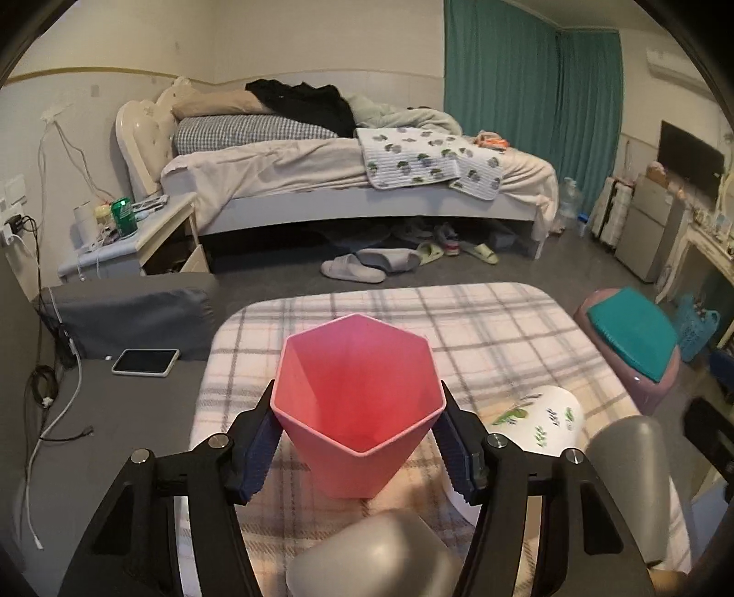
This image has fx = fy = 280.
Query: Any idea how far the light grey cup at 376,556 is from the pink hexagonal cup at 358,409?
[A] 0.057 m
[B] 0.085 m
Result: B
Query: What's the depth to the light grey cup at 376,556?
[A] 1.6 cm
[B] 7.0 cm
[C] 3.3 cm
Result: B
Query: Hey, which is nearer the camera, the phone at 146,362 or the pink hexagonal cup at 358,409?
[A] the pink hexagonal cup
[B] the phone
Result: A
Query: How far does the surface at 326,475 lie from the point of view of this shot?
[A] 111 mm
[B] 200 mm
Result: A
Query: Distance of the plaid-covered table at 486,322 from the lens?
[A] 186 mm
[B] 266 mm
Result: B
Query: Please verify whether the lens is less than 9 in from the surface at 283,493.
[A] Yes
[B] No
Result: A
